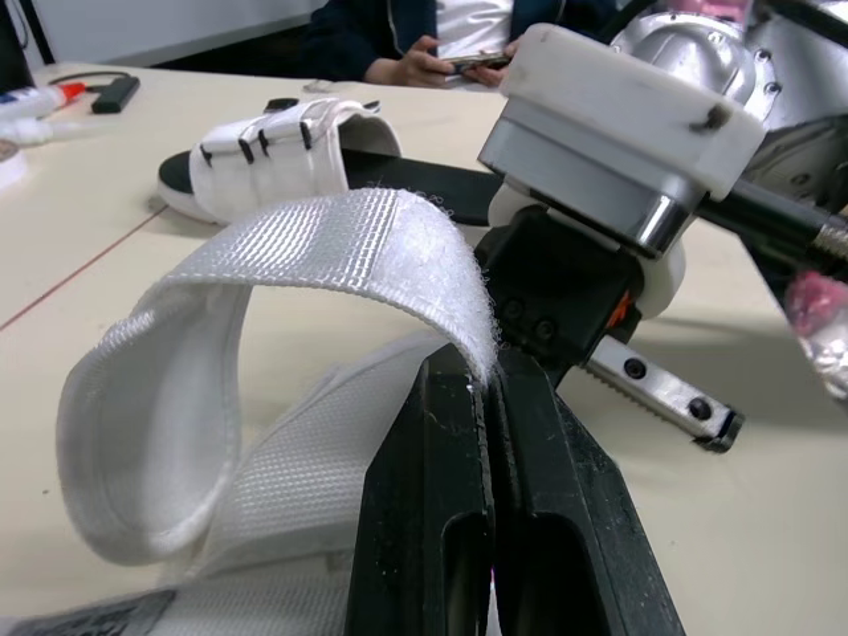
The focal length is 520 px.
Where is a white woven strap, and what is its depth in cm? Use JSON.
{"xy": [252, 164], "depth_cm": 31.6}
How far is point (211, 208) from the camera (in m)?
0.336
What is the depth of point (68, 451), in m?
0.088
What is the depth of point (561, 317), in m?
0.136
